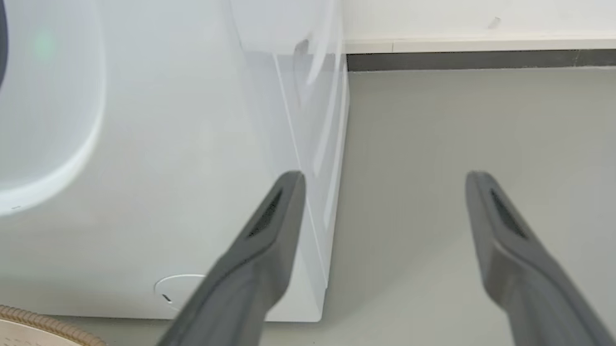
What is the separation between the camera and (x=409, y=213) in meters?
0.628

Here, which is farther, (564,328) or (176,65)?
(176,65)

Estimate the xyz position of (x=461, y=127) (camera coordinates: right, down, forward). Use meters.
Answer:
(0.293, -0.088, 0.750)

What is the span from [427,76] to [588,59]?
358mm

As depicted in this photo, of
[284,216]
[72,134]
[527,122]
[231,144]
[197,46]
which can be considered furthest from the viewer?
[527,122]

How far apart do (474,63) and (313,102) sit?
57.7 centimetres

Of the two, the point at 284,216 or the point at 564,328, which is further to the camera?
the point at 284,216

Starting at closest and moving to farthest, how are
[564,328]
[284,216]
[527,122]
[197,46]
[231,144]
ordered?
[564,328] < [284,216] < [197,46] < [231,144] < [527,122]

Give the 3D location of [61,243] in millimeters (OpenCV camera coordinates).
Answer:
(-227, 65, 425)

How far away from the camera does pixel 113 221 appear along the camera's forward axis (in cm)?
38.6

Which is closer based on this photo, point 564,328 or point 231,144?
point 564,328

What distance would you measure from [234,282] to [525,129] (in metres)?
0.766

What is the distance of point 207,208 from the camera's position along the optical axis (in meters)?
0.355

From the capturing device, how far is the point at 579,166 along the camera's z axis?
24.89 inches

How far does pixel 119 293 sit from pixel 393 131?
50.7 centimetres

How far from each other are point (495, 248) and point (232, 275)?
0.180 ft

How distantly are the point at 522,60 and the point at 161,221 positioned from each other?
0.807 metres

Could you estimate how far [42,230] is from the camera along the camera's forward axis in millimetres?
410

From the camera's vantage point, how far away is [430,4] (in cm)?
80.7

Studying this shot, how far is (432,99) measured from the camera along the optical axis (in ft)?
2.695

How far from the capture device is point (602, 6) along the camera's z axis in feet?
2.393

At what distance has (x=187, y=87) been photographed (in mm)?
265

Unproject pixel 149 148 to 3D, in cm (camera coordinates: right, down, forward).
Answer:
(-11.0, -1.7, 31.1)
